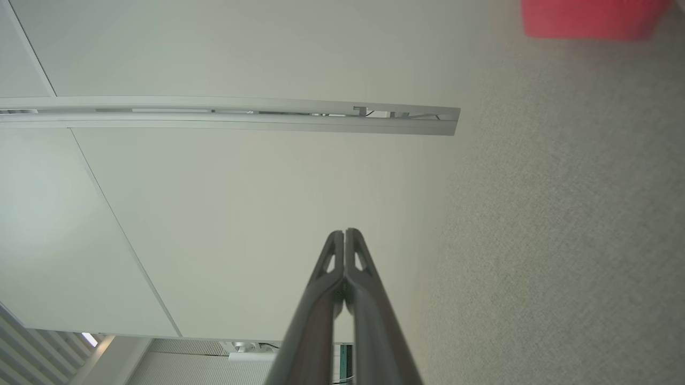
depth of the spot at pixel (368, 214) 0.82 metres
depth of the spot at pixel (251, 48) 0.58 metres
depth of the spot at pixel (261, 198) 0.79 metres
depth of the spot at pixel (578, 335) 0.16 metres
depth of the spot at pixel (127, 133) 0.67 metres
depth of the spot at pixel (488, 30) 0.28 metres
